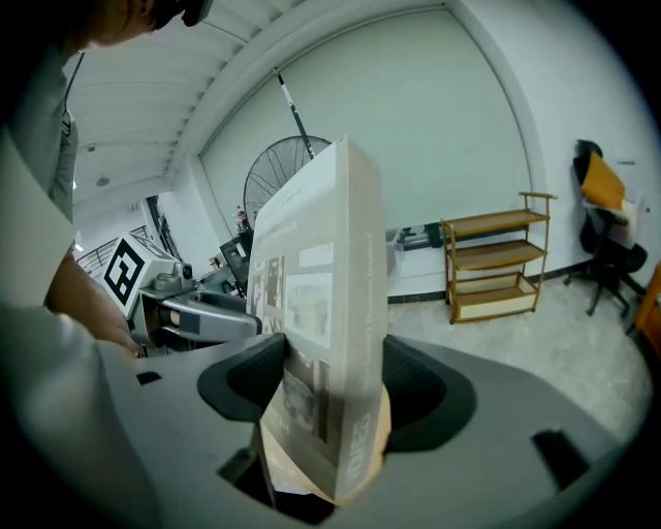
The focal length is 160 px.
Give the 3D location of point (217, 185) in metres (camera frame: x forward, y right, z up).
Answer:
(1.819, -1.641, 1.098)

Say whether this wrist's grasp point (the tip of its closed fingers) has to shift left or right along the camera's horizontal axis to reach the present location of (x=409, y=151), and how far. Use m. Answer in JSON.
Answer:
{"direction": "right", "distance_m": 0.589}

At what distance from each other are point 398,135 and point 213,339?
142.5 centimetres

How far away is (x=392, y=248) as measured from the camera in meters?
0.971

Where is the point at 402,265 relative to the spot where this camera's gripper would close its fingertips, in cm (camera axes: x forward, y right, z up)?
(110.2, 59.0, 2.4)

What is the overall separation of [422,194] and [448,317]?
0.944m

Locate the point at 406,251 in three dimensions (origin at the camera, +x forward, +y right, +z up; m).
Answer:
(1.325, 0.682, 0.090)

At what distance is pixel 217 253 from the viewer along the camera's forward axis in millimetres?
2151

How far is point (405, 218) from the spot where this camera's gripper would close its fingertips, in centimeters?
131.1

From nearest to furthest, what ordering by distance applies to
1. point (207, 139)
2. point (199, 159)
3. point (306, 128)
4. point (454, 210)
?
point (454, 210) → point (306, 128) → point (207, 139) → point (199, 159)

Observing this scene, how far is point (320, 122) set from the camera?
3.516 ft

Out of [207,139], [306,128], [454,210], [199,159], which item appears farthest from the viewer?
[199,159]

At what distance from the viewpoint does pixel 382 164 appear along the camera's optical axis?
107.5cm

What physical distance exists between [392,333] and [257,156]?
2126 millimetres

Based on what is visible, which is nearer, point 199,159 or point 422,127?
point 422,127

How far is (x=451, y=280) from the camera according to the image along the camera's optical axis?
101.1cm

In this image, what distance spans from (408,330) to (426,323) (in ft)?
0.457

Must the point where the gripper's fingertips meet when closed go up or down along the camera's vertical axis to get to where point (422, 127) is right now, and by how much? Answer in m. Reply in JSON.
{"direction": "up", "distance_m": 1.018}

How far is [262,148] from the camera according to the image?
1.349m

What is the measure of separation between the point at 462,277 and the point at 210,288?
2787mm

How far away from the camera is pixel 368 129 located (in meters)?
0.980

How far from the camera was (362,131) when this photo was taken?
1.007 meters

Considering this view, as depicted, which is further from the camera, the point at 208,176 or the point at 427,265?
the point at 208,176

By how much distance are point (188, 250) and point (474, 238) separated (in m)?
4.609

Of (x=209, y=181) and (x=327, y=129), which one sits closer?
(x=327, y=129)

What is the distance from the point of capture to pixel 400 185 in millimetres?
1092

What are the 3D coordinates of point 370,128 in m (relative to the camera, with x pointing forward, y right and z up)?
(0.971, 0.304, 1.032)
